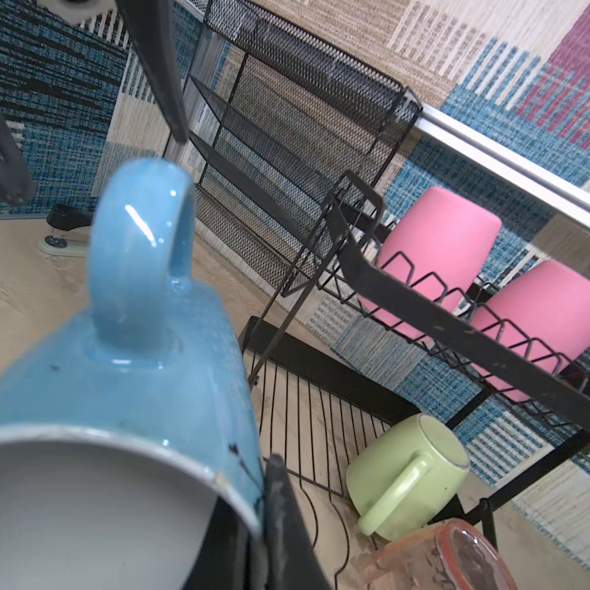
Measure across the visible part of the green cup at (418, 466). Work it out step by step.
Physical size ≈ 12.3 cm
Opposite edges: (361, 515), (455, 436)
Apparent size = √((455 - 361)² + (515 - 436)²) = 123 px
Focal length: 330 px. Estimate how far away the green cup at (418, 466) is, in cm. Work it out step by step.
Distance from the camera = focal length · physical size / apparent size = 330 · 12.3 / 123 = 33.0 cm
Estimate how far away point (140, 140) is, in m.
0.67
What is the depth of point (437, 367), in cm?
58.5
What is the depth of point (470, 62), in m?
0.47
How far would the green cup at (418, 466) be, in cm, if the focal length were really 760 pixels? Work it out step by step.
Distance from the camera = focal length · physical size / apparent size = 760 · 12.3 / 123 = 76.0 cm
